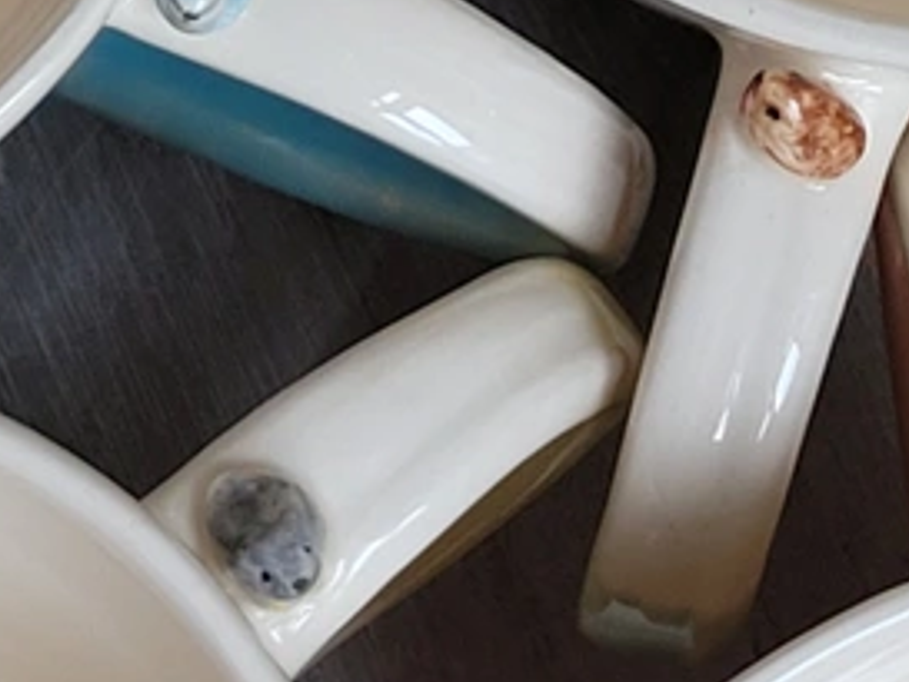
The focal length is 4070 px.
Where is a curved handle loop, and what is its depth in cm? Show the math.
Location: (744, 344)
Edges: (650, 643), (824, 64)
Size in pixels = sqrt((824 - 650)**2 + (643 - 64)**2) = 605 px
True size ~ 4.5 cm
Distance = focal length * true size / size in pixels = 4070 * 4.5 / 605 = 30.3 cm
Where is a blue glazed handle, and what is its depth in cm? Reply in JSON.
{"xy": [361, 84], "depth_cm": 30.3}
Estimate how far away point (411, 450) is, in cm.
30.1
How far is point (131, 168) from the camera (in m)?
0.339
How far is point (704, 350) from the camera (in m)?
0.304
